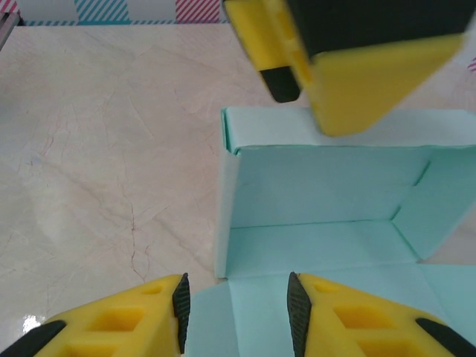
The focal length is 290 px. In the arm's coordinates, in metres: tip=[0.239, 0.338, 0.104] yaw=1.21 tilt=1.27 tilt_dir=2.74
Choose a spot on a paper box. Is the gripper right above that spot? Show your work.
Paper box: pixel (347, 210)
Going straight down, the gripper lands: below the image
Error right in the image ≈ 0.095 m
Error up in the image ≈ 0.102 m
Image right, in the arm's axes = (cos(yaw), sin(yaw)) = (cos(1.21), sin(1.21)) = (0.353, 0.936)
Image up, in the arm's axes = (-sin(yaw), cos(yaw)) = (-0.936, 0.353)
Move = error right × image right + error up × image up = 0.095 × (0.353, 0.936) + 0.102 × (-0.936, 0.353) = (-0.062, 0.125) m
New position = tip + move = (0.239, 0.338) + (-0.062, 0.125) = (0.177, 0.463) m
Length of the move = √((-0.062)² + 0.125²) = 0.140 m
Lined up (within 0.02 m)? 0.140 ≥ 0.02, so no
